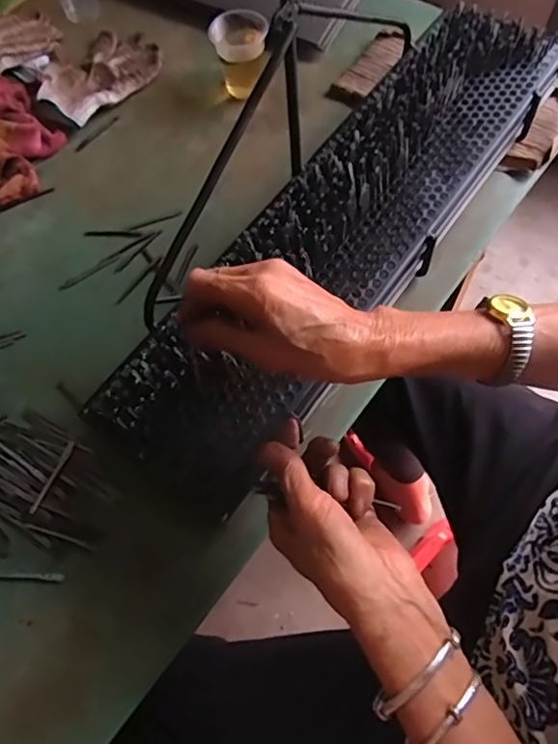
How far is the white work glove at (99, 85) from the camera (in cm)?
68.2
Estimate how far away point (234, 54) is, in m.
0.620
